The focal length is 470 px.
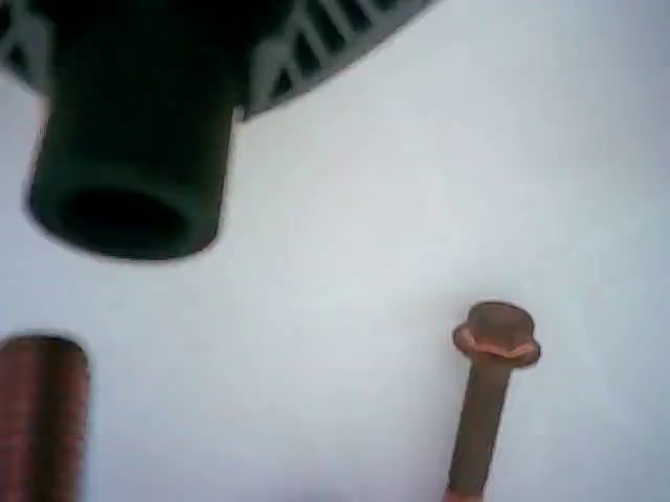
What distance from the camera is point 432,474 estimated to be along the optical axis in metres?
0.216

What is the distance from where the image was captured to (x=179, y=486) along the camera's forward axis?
20.5cm

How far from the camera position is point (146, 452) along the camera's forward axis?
0.686 ft

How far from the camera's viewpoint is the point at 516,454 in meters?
0.220

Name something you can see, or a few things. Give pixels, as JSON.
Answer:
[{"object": "sleeve", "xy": [131, 168]}]

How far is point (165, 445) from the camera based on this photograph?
211mm
